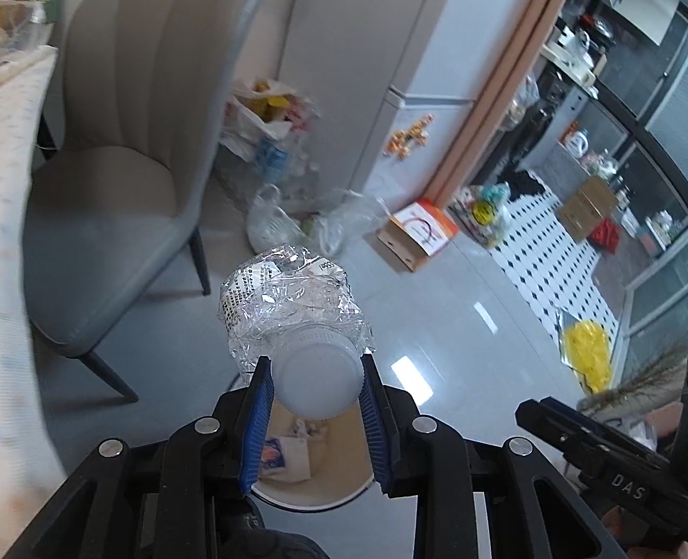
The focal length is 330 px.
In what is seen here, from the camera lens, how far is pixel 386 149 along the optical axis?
2.828ft

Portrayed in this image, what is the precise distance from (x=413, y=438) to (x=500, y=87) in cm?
117.3

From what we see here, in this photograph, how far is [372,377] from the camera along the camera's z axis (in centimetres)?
10.5

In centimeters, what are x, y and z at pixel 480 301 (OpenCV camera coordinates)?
(55.8, 8.9, 124.5)

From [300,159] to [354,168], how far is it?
6.63 inches

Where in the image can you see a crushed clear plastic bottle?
(292, 298)

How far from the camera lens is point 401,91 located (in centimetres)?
71.1

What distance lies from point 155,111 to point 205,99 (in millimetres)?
214

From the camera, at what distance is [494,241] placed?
4.691 ft

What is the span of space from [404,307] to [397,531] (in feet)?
2.38

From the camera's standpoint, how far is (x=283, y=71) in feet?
3.19

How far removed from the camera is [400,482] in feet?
0.21

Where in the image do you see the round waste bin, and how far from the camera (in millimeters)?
(345, 497), 368 millimeters

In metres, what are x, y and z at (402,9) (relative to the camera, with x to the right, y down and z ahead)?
(0.158, -0.643, 0.570)

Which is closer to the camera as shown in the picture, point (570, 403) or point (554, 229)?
point (570, 403)

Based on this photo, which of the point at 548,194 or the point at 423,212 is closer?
the point at 423,212

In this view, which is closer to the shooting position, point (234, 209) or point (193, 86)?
point (193, 86)

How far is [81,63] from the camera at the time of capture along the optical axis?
0.38 metres

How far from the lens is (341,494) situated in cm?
39.3
